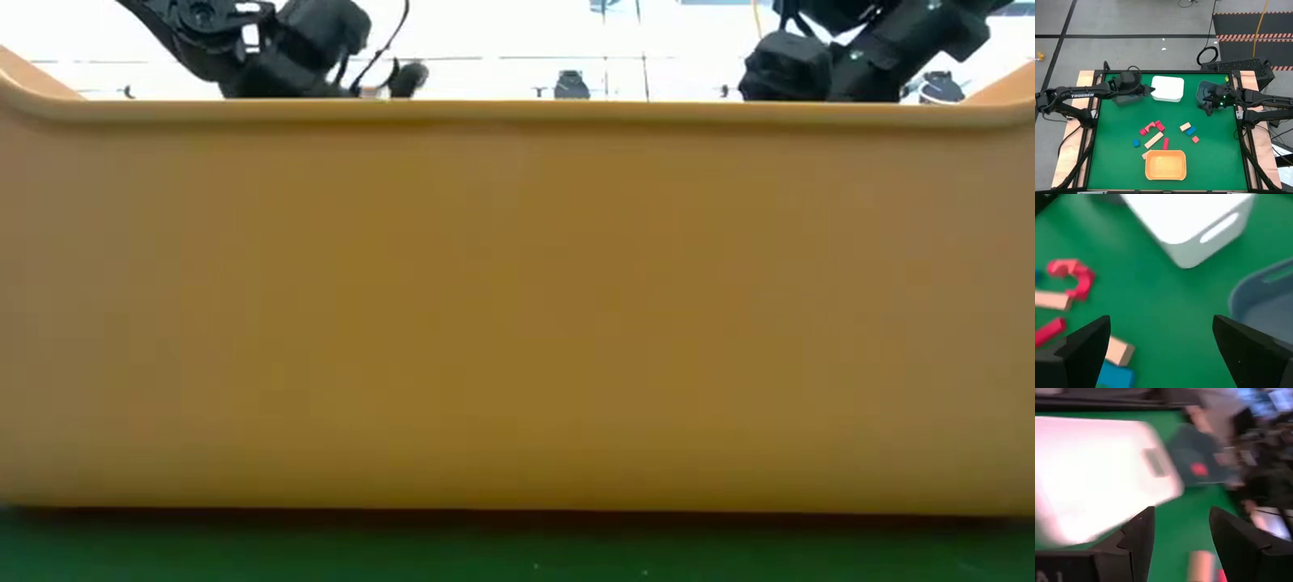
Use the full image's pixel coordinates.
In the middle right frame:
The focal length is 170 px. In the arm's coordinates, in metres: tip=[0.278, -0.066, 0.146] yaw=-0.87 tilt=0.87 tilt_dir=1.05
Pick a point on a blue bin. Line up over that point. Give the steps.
Blue bin: pixel (1278, 296)
Spot straight below the gripper: (1194, 350)
Offset right in the image ≈ 0.112 m
Offset up in the image ≈ 0.060 m
Image right, in the arm's axes = (cos(yaw), sin(yaw)) = (cos(-0.87), sin(-0.87)) = (0.645, -0.764)
Image up, in the arm's axes = (-sin(yaw), cos(yaw)) = (0.764, 0.645)
Move = offset right × image right + offset up × image up = 0.112 × (0.645, -0.764) + 0.060 × (0.764, 0.645) = (0.118, -0.047) m
Target = tip + move = (0.278, -0.066) + (0.118, -0.047) = (0.396, -0.113) m
Distance to move = √(0.118² + (-0.047)²) = 0.127 m
Lined up to begin with (within 0.02 m)? 0.127 ≥ 0.02, so no
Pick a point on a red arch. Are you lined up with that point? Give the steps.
Red arch: pixel (1083, 280)
Spot straight below the gripper: (1194, 350)
Offset right in the image ≈ -0.190 m
Offset up in the image ≈ 0.133 m
Image right, in the arm's axes = (cos(yaw), sin(yaw)) = (cos(-0.87), sin(-0.87)) = (0.645, -0.764)
Image up, in the arm's axes = (-sin(yaw), cos(yaw)) = (0.764, 0.645)
Move = offset right × image right + offset up × image up = -0.190 × (0.645, -0.764) + 0.133 × (0.764, 0.645) = (-0.021, 0.231) m
Target = tip + move = (0.278, -0.066) + (-0.021, 0.231) = (0.257, 0.165) m
Distance to move = √((-0.021)² + 0.231²) = 0.232 m
Lined up (within 0.02 m)? 0.232 ≥ 0.02, so no
